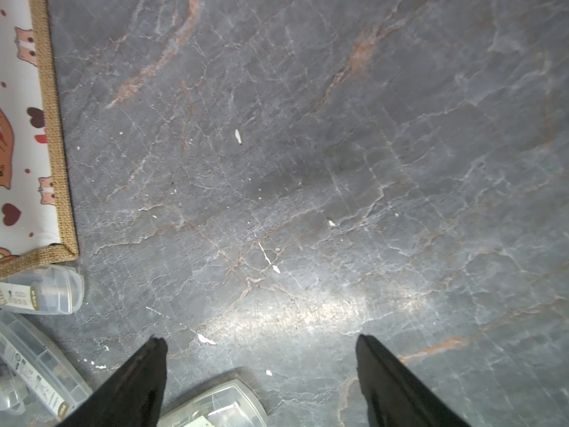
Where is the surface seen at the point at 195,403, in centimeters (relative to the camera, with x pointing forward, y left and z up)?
(18.6, 7.2, -14.2)

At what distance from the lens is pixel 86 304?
0.209 m

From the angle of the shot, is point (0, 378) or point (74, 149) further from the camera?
point (0, 378)

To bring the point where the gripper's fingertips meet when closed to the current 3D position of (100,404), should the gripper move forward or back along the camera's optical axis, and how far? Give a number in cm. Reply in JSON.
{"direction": "back", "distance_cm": 3.7}

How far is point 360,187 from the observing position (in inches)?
5.96

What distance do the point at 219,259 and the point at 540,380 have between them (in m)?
0.203

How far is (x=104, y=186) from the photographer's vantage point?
18.6 cm

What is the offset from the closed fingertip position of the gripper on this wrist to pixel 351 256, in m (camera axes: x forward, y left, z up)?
(0.064, -0.051, 0.025)

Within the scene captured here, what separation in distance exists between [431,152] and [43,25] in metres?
0.292

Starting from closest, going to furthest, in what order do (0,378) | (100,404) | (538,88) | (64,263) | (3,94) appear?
(100,404)
(538,88)
(3,94)
(64,263)
(0,378)

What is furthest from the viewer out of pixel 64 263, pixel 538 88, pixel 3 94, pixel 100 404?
pixel 64 263

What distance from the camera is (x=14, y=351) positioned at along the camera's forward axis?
211 millimetres

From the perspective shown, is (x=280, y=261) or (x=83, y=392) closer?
(x=280, y=261)

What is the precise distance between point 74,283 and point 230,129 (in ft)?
0.626

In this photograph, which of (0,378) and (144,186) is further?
(0,378)

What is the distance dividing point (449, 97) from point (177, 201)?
0.181 meters

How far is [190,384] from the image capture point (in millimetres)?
199

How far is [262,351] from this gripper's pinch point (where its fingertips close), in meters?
0.098

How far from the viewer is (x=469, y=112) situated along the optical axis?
0.136m

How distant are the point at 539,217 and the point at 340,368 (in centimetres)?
14.0

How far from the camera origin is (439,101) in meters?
0.138

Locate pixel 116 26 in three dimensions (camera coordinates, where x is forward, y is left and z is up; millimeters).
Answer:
(164, 124, 128)

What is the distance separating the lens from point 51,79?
0.176 meters

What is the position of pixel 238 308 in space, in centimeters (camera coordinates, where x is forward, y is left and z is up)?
(17.9, 3.6, -6.7)

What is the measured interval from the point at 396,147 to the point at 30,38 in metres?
0.283

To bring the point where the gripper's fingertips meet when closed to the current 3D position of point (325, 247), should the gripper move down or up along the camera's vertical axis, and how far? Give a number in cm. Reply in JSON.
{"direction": "up", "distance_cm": 2.9}

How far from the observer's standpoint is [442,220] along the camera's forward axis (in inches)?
5.76
